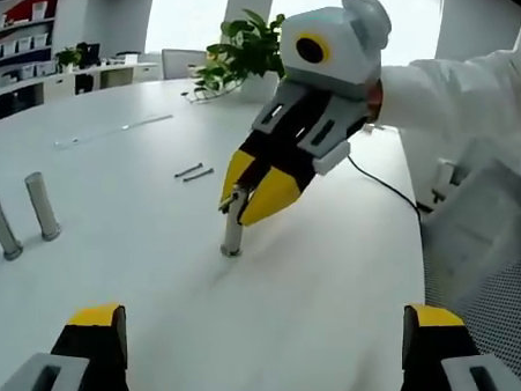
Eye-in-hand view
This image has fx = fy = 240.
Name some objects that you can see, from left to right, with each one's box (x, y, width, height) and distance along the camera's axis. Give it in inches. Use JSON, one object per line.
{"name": "black office chair", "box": [75, 42, 26, 53], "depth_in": 92.9}
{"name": "gray mesh chair", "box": [162, 49, 45, 31], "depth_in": 56.8}
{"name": "green potted plant", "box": [194, 9, 91, 93], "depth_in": 29.5}

